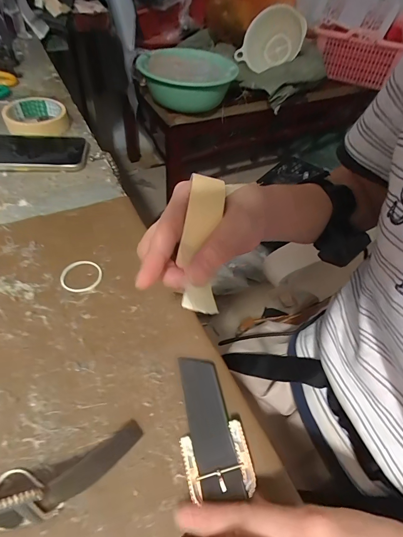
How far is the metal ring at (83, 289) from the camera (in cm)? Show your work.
Endpoints: (60, 276), (102, 276)
Actual size ≈ 4.5 cm
Size in the image = 102 - 60 = 42 px
Focal length ≈ 320 px
Depth = focal length × actual size / size in the image = 320 × 4.5 / 42 = 34.3 cm
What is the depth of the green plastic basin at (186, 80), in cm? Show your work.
Endpoints: (135, 62), (237, 76)
Actual size ≈ 34.1 cm
Size in the image = √((237 - 135)² + (76 - 62)²) = 103 px
Depth = focal length × actual size / size in the image = 320 × 34.1 / 103 = 105.9 cm
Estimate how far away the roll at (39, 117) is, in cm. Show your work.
Endpoints: (2, 117), (68, 117)
Actual size ≈ 10.6 cm
Size in the image = 68 - 2 = 66 px
Depth = focal length × actual size / size in the image = 320 × 10.6 / 66 = 51.4 cm
